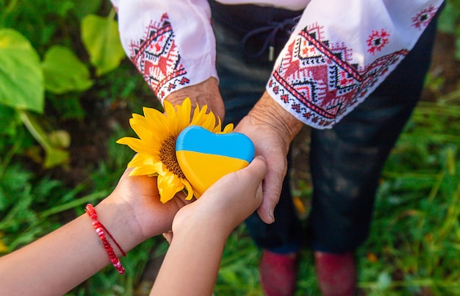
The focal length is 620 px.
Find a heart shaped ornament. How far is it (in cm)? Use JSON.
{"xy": [211, 156], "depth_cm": 50.3}
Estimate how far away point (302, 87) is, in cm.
50.4
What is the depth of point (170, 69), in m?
0.537
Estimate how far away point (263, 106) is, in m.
0.536
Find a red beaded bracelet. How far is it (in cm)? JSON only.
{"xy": [104, 240], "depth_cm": 48.9}
